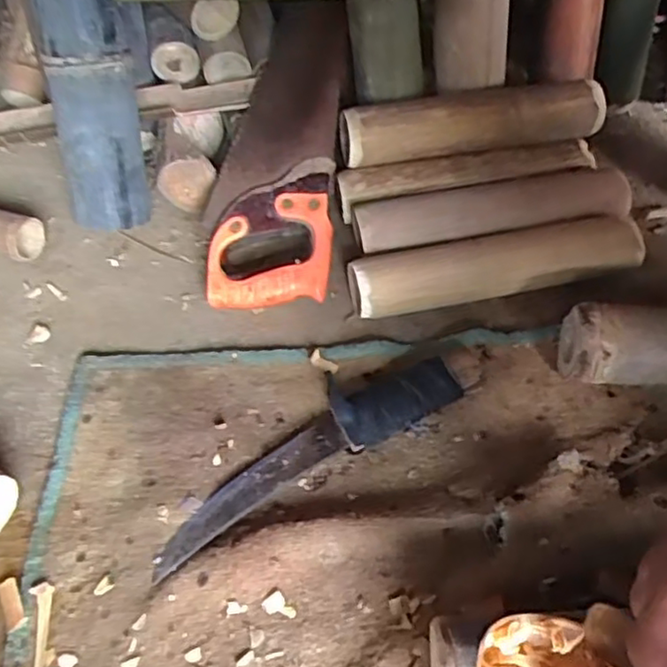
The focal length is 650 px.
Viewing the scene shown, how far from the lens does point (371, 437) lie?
51.5 centimetres

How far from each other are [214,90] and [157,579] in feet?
1.57

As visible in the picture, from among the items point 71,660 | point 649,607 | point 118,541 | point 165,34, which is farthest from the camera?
point 165,34

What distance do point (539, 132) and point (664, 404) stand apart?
11.44 inches

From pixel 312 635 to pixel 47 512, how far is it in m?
0.22

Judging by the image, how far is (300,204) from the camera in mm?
611

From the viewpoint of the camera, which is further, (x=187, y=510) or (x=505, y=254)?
(x=505, y=254)

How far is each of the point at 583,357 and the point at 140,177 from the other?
447 millimetres

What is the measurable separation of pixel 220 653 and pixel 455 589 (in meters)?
0.16

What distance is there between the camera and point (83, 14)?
1.786 ft

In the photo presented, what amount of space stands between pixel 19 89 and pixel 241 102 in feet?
1.03

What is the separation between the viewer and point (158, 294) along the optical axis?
25.25 inches

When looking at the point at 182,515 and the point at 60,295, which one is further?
the point at 60,295

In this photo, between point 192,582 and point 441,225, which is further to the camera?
point 441,225

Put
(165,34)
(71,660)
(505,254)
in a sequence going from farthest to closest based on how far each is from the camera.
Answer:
(165,34)
(505,254)
(71,660)

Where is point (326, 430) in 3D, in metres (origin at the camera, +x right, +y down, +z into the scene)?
(-0.005, 0.077, 0.521)

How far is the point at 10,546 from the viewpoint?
0.49m

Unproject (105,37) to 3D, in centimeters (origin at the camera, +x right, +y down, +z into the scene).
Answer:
(-19.7, -25.6, 56.4)

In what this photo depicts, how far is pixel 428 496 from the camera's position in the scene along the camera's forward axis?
0.50m

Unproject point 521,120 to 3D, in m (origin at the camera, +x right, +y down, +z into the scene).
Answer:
(0.185, -0.209, 0.641)

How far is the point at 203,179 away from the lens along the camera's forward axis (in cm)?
66.2

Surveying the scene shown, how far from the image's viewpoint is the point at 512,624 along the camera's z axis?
0.40 m

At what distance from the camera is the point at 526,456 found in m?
0.52
